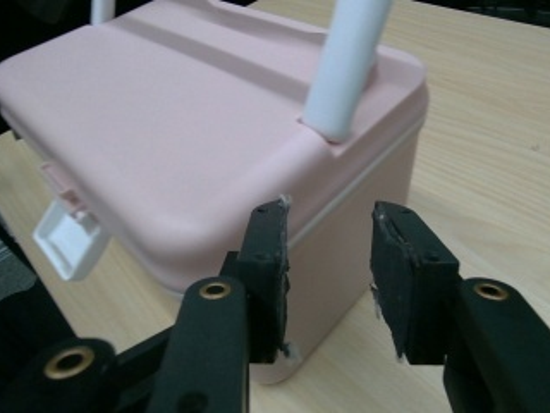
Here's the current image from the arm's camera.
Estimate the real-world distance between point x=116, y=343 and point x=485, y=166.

32.6 cm

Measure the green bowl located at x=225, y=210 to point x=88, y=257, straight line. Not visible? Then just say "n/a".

n/a

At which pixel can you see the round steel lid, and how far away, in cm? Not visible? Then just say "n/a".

n/a

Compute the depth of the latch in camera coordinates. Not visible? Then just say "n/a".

20.1 cm

